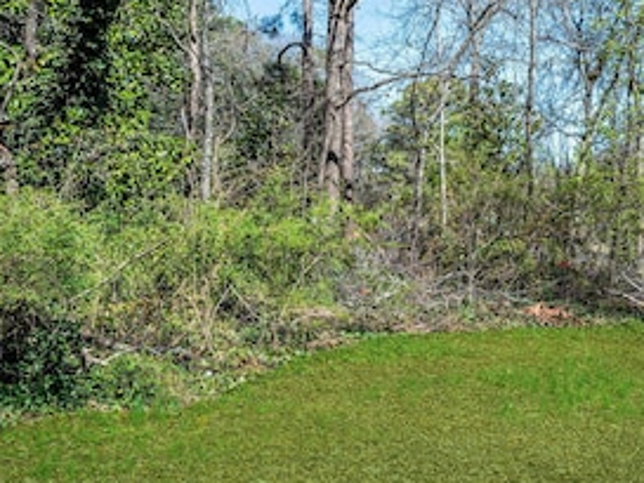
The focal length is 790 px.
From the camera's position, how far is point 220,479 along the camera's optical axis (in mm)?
4050

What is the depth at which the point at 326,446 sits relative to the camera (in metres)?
4.53

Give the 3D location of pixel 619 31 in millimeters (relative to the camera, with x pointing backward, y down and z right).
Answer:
(-11329, -3206, 4516)

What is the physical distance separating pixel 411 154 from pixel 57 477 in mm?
10250

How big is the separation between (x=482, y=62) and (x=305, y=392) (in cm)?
852

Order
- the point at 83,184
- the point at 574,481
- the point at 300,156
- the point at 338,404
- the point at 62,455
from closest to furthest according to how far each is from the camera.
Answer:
1. the point at 574,481
2. the point at 62,455
3. the point at 338,404
4. the point at 83,184
5. the point at 300,156

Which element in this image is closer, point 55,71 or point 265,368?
point 265,368

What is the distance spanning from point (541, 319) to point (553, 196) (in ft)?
5.95

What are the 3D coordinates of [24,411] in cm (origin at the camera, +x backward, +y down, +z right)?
(-544, 105, -181)

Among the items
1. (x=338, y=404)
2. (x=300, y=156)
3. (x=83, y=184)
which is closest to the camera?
(x=338, y=404)

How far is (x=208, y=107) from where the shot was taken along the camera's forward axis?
11733 mm

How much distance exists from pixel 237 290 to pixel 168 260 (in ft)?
2.30

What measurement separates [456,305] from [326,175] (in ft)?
9.59

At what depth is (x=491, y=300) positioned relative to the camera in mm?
9145

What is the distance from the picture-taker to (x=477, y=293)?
917cm

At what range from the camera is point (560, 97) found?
1298 cm

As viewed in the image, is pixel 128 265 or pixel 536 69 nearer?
pixel 128 265

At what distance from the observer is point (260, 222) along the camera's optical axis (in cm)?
725

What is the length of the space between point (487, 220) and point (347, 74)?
3115 mm

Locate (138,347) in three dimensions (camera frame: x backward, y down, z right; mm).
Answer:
(-6360, 785, -1339)

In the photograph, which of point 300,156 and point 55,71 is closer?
point 55,71

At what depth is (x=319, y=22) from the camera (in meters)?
14.5

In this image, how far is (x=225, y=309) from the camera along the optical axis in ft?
23.6
